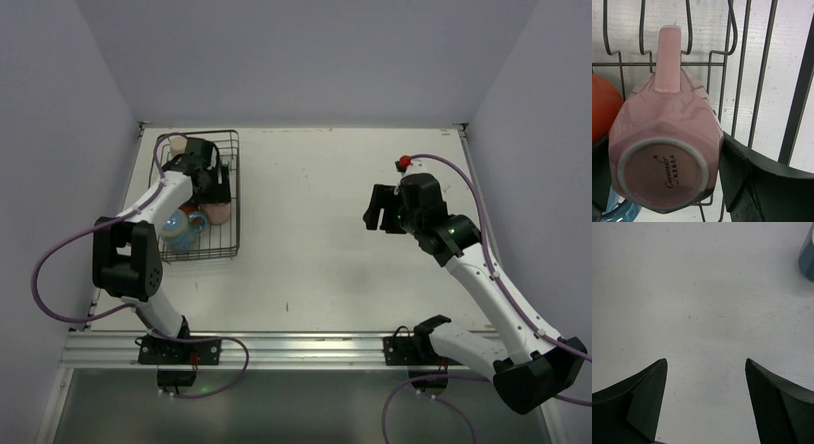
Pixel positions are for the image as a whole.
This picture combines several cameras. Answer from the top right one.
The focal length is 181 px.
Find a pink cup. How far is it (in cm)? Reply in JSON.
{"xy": [665, 139], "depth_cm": 8.9}
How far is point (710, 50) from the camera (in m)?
0.201
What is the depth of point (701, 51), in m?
0.201
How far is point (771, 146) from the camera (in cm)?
24.6
